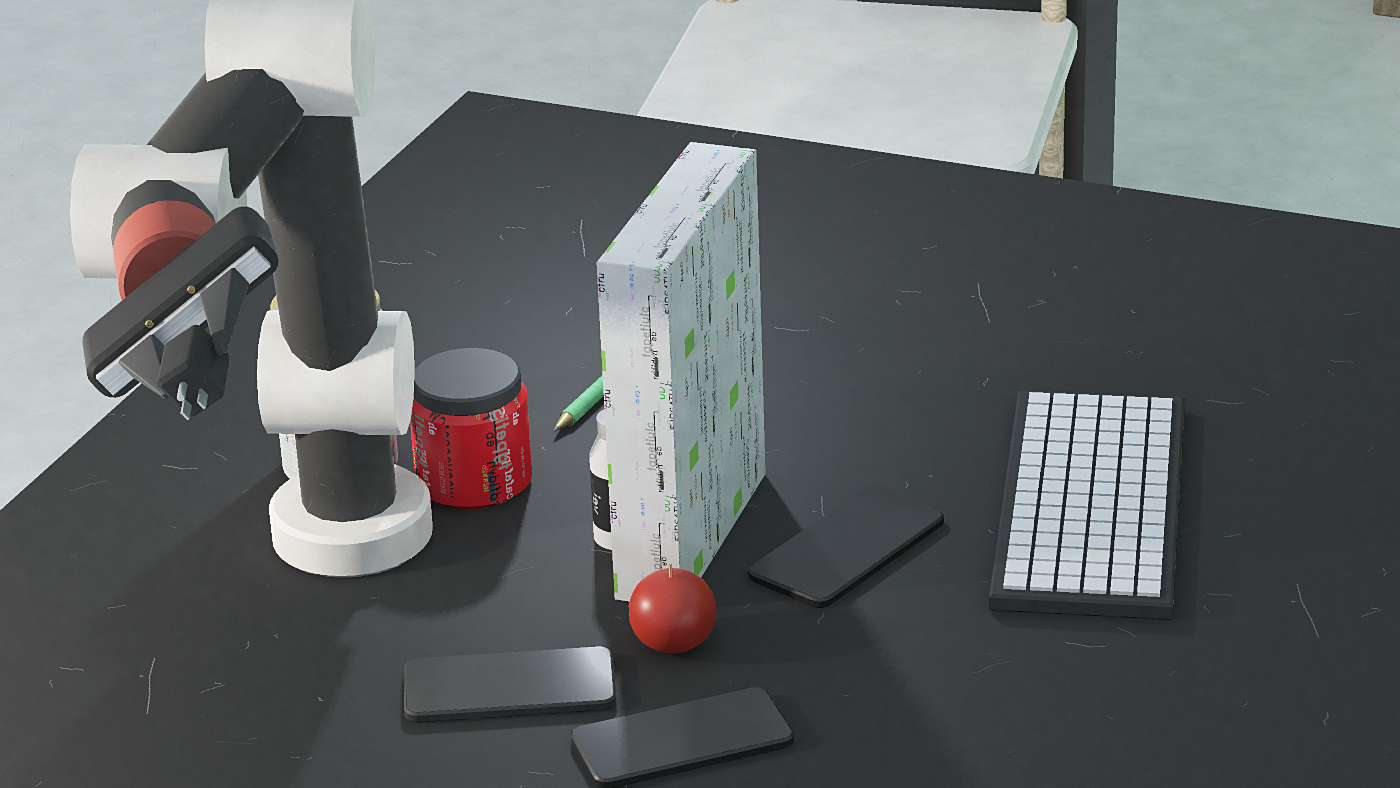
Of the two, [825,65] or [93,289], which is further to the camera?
[93,289]

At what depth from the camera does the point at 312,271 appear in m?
2.44

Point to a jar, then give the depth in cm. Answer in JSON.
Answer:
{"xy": [471, 428], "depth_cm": 259.5}

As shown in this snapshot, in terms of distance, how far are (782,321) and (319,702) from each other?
633 mm

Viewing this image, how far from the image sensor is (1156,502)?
2.58 meters

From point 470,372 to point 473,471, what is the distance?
2.96 inches

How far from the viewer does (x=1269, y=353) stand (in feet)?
9.21

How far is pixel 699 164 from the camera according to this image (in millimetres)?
2511

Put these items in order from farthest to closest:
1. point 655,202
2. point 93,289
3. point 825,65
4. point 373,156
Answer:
point 373,156
point 93,289
point 825,65
point 655,202

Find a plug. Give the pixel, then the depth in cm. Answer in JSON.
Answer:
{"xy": [193, 371], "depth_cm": 206.8}

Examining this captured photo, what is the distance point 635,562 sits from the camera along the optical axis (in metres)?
2.50

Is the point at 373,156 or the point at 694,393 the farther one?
the point at 373,156

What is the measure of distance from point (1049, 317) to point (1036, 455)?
0.835ft

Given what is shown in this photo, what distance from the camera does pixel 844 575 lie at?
252.2 cm

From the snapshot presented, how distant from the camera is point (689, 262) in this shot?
241.5 centimetres

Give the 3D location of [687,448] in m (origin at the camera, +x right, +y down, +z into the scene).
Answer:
(-0.009, 0.039, 2.467)

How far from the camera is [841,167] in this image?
3.13 m

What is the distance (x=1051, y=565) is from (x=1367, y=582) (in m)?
0.23

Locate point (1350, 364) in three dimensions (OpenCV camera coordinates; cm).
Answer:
(52.0, -2.4, 278.5)
